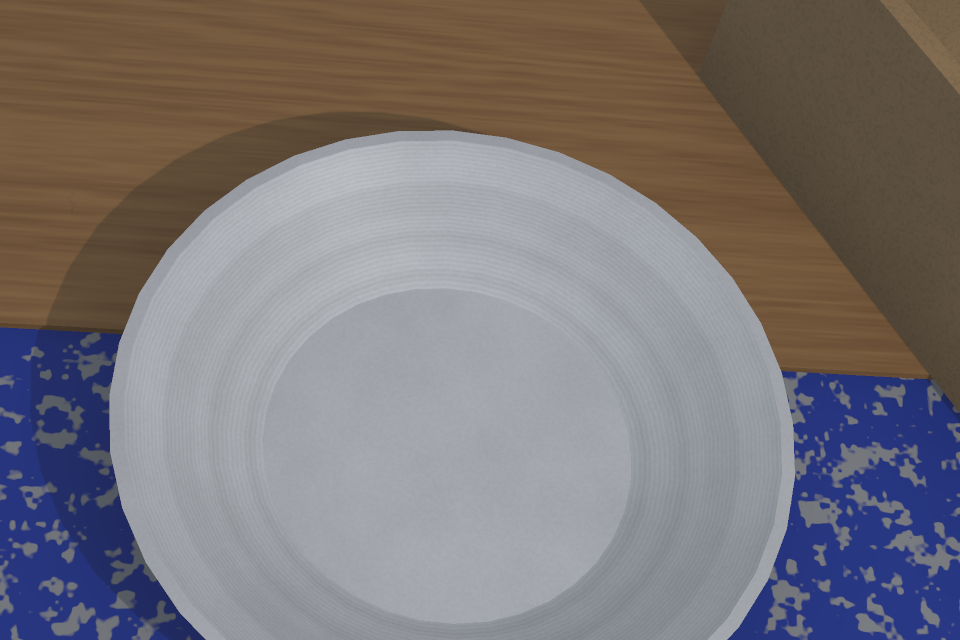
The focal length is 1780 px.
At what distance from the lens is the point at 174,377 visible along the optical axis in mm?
395

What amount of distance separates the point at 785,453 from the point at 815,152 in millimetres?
89

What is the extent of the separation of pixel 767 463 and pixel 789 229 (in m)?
0.08

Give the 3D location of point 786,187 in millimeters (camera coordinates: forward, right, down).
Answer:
(466, 80, -35)

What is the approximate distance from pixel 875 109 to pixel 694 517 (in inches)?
4.19

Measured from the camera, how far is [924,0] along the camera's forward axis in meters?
0.50

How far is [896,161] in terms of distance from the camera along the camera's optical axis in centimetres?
42.1

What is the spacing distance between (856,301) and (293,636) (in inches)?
6.80

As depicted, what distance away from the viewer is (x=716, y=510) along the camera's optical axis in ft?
1.31

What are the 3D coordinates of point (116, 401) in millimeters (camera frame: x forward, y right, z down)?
(383, -78, 18)

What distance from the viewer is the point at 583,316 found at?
0.43 meters

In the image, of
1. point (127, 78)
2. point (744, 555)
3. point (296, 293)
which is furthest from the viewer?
point (127, 78)

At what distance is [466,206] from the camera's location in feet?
1.42

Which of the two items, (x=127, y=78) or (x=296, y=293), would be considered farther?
(x=127, y=78)

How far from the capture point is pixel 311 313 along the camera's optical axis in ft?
1.38

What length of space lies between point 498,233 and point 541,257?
0.039ft

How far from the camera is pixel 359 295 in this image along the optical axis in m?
0.43

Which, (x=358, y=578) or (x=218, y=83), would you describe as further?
(x=218, y=83)

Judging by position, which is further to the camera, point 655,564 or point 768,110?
point 768,110

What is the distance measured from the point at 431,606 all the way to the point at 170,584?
0.06 meters

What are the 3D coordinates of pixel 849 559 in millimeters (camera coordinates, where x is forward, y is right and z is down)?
(417, 87, 56)

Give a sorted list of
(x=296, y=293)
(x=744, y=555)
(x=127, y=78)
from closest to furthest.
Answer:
(x=744, y=555) → (x=296, y=293) → (x=127, y=78)

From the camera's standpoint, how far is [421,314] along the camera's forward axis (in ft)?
1.40
